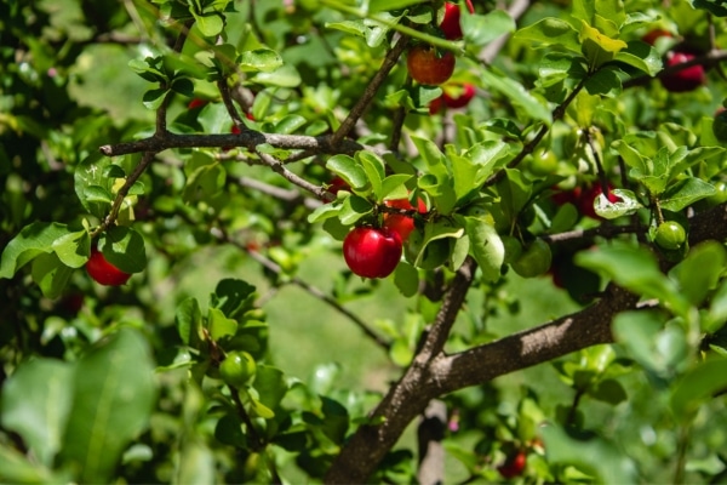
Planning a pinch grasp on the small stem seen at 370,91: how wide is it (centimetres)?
0.4 centimetres.
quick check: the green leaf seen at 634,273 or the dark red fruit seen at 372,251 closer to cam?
The green leaf.
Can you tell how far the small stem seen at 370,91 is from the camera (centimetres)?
48.2 centimetres.
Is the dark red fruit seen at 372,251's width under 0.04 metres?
Yep.
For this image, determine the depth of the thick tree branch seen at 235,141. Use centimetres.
47.4 centimetres.
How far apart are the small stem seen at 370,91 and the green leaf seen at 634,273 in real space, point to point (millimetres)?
190 millimetres.
